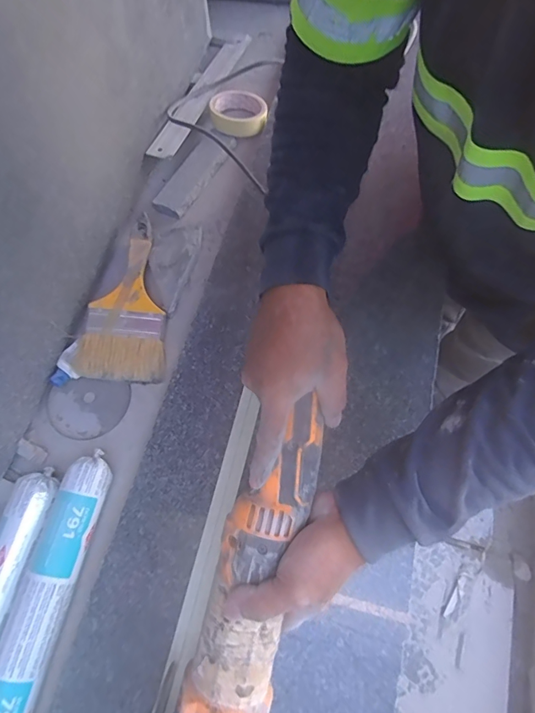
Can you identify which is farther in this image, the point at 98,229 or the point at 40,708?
the point at 98,229

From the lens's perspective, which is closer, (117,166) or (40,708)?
(40,708)

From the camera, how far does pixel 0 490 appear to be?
0.466m

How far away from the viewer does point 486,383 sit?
0.317 metres

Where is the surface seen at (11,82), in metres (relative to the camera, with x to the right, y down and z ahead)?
(-0.221, -0.237, 0.360)

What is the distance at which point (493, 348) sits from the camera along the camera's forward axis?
0.585 meters

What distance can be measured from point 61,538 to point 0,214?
31.9 centimetres

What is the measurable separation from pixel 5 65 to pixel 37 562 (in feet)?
1.487

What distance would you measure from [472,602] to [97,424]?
1054 mm

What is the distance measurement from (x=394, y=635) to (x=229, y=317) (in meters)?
0.388

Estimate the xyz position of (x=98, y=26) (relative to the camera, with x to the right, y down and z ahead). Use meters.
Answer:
(-0.183, -0.359, 0.453)

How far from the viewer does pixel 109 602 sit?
418 mm

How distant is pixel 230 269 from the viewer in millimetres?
558

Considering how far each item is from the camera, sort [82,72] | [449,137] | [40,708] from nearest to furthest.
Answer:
[449,137] → [40,708] → [82,72]

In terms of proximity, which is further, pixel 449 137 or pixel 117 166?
pixel 117 166

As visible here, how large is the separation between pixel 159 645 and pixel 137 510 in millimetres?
127

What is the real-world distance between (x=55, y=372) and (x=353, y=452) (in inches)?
14.56

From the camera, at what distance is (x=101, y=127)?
501mm

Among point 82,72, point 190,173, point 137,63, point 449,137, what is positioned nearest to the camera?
point 449,137

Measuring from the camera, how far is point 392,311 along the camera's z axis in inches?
20.91

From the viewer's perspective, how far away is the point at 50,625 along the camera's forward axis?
40.2 centimetres

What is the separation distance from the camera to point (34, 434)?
50.3 centimetres

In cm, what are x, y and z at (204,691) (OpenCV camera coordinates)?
(-4.8, 25.4, 31.6)
